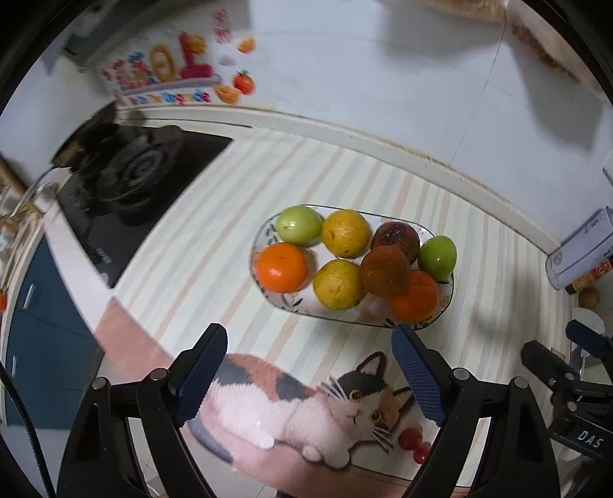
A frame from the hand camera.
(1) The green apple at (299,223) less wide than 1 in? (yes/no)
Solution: No
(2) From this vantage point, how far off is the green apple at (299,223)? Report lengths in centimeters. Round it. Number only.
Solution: 29
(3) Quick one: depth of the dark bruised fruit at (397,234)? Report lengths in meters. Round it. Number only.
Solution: 0.27
